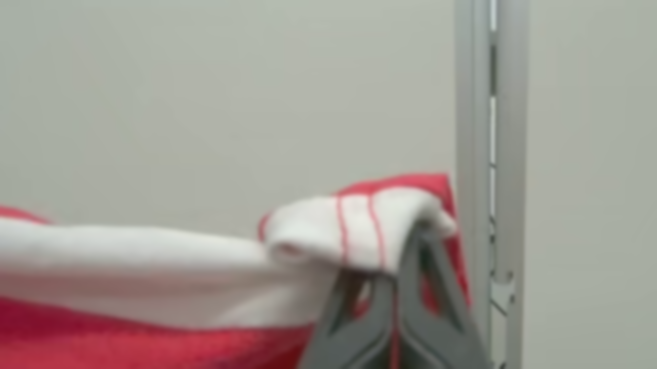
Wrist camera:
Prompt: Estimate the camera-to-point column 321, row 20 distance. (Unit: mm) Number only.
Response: 665

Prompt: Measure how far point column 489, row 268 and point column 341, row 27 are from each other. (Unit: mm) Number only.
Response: 305

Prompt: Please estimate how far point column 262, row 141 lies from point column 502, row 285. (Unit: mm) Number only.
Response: 314

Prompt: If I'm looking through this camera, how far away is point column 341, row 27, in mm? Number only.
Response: 658

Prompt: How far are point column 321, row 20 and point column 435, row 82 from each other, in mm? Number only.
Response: 143

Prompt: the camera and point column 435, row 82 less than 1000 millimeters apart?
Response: Yes.

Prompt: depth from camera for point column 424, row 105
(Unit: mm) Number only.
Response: 637

